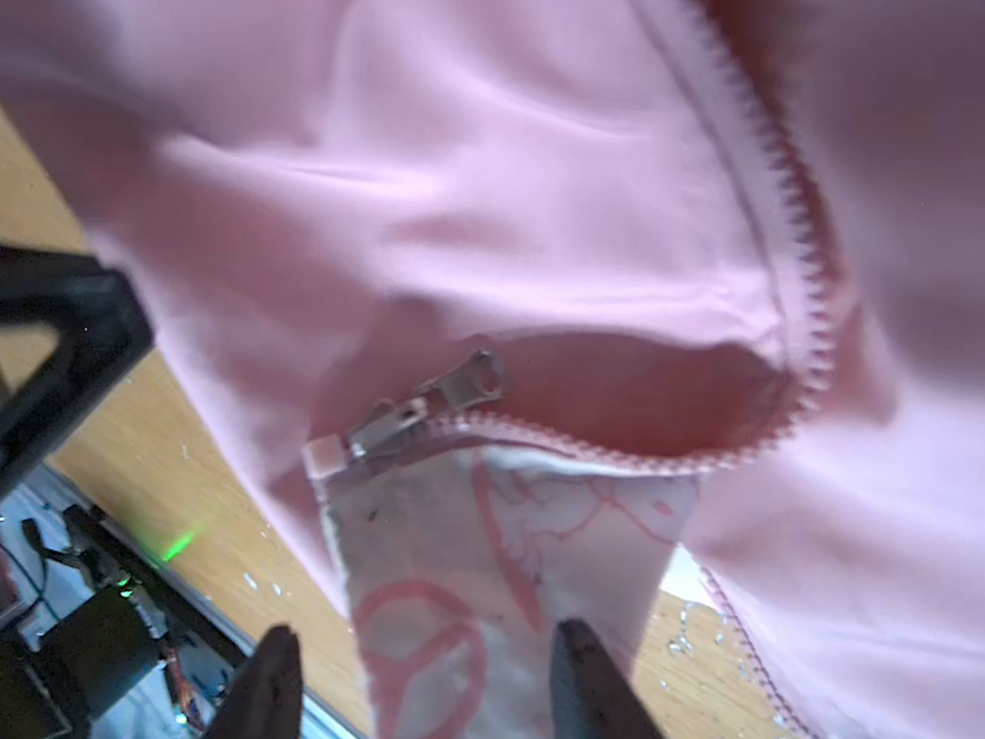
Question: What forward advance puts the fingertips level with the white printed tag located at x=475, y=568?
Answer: around 3.4 centimeters

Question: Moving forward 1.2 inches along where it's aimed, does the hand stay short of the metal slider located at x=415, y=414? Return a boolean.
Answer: true

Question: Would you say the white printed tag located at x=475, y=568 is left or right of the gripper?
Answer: right

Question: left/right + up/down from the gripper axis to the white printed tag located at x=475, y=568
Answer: 1.4 centimeters right, then 2.2 centimeters down

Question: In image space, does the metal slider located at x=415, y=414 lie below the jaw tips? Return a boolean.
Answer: false

